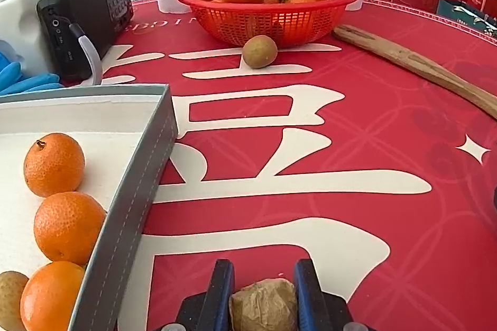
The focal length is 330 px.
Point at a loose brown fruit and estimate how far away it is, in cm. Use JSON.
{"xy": [260, 51], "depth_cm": 23.0}
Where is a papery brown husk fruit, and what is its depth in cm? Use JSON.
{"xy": [265, 328], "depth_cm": 9.4}
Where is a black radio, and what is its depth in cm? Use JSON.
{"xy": [85, 12], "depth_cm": 22.5}
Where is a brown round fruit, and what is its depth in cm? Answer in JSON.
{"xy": [7, 301], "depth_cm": 9.7}
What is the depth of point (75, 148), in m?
0.153
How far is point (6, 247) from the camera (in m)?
0.137
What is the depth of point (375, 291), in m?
0.128
